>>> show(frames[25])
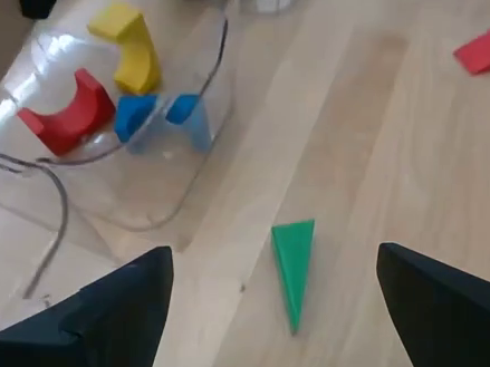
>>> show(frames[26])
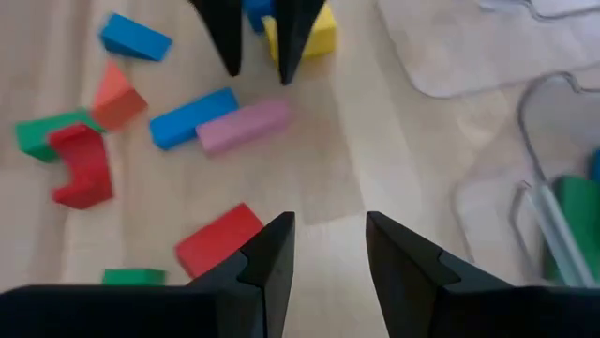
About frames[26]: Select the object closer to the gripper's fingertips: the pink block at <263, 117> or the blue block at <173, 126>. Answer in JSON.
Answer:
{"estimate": "pink block"}
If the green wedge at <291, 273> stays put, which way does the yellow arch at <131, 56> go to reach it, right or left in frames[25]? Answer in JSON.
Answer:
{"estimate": "right"}
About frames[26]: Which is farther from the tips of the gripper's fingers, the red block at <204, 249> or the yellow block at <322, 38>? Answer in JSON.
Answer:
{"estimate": "yellow block"}
